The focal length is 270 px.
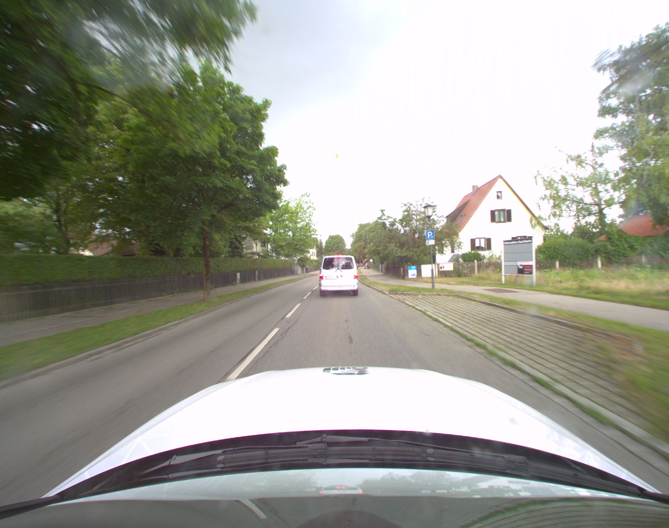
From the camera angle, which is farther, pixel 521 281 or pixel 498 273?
pixel 498 273

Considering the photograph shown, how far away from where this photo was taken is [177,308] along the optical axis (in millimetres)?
10794

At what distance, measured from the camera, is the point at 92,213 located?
14160 millimetres

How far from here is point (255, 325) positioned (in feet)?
24.4

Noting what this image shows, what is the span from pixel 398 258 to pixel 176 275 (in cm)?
1686

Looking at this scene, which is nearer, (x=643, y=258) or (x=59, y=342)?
(x=59, y=342)

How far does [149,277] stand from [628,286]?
67.2ft

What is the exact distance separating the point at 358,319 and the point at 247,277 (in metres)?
19.4

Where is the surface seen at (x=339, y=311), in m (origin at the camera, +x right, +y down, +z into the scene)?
(0.18, 1.54, 9.03)

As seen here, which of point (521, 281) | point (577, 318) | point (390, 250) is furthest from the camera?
point (390, 250)

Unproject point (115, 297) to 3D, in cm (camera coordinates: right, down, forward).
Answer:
(-915, 139, 1175)

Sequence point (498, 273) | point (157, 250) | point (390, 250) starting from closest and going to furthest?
point (498, 273) → point (157, 250) → point (390, 250)

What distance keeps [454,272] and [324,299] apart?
12.5m

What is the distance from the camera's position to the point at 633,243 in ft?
62.7

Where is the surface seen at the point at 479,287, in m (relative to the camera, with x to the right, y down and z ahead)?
(7.22, 1.13, 13.43)

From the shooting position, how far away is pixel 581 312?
6570mm

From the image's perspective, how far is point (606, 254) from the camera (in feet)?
63.3

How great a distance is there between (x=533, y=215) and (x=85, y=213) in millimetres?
34198

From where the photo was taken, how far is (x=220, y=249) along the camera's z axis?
20516 millimetres

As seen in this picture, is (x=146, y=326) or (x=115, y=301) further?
(x=115, y=301)

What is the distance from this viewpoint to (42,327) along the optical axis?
815cm

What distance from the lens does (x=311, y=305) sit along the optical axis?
34.7ft

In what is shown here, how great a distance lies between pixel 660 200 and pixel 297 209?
36.8m
